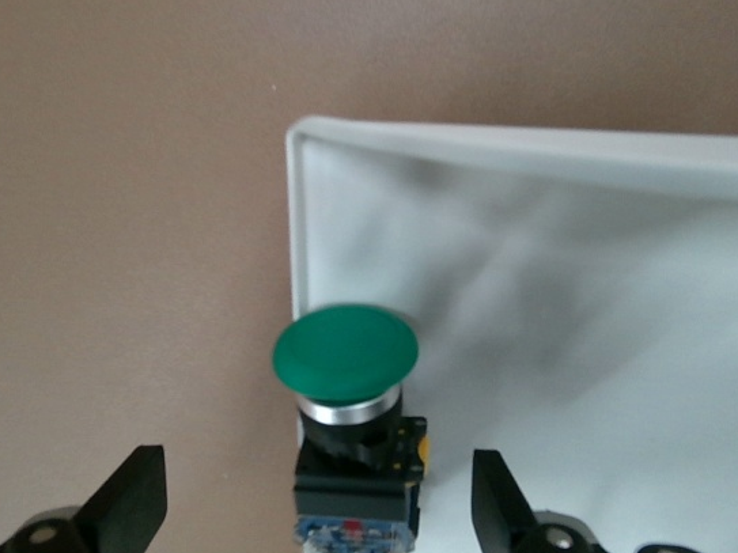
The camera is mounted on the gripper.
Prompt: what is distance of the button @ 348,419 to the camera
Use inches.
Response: 5.3

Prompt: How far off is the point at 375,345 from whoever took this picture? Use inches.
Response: 5.5

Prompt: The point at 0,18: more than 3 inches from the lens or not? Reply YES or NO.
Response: YES

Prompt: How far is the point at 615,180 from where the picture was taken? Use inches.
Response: 5.1

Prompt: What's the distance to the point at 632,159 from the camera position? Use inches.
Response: 5.2

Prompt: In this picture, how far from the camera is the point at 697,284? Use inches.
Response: 5.5

